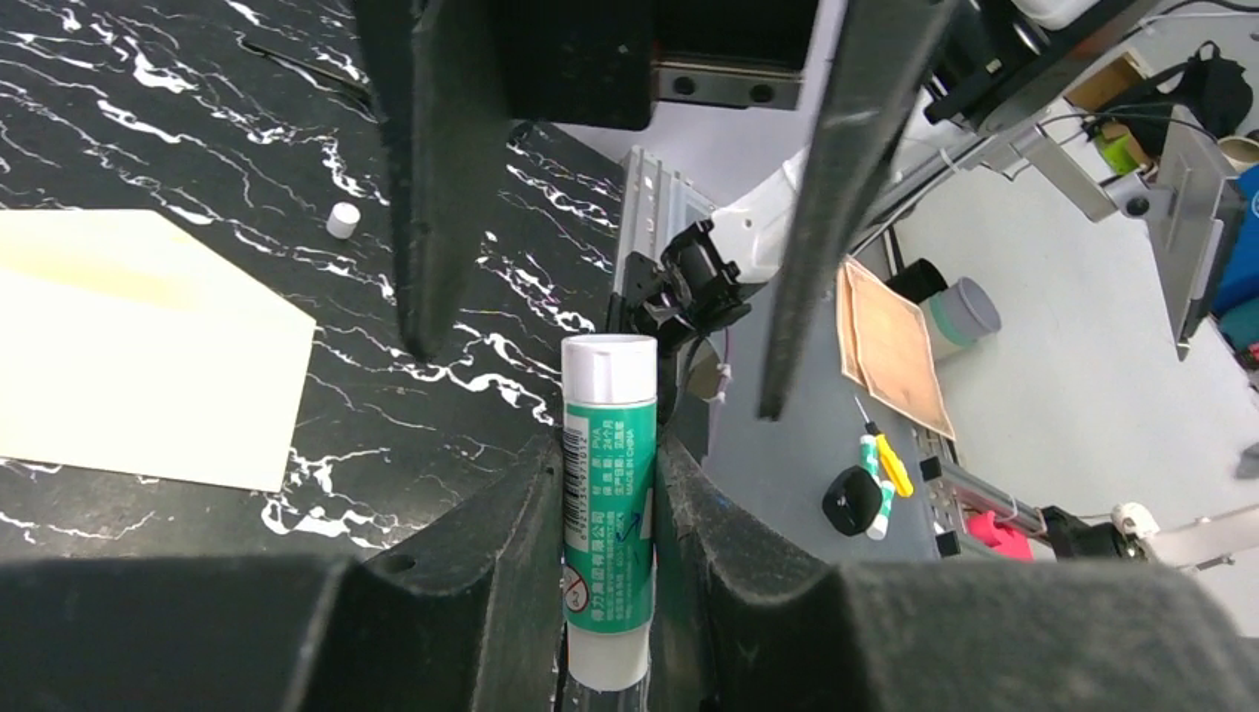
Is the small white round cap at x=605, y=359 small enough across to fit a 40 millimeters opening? Yes
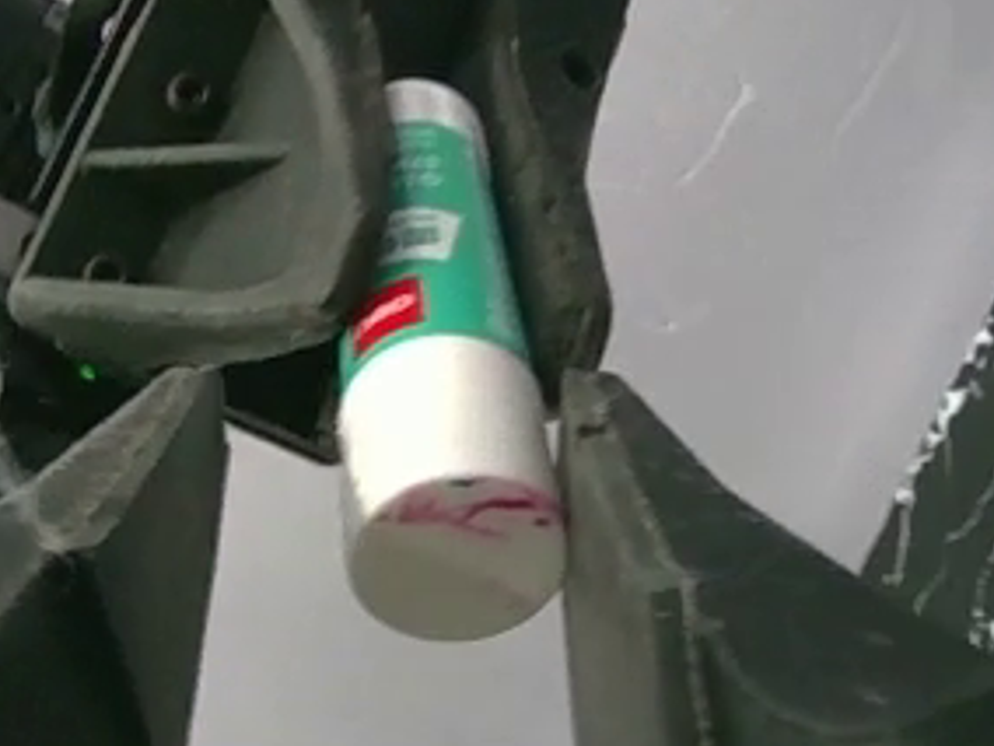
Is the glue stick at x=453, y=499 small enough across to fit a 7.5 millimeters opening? No
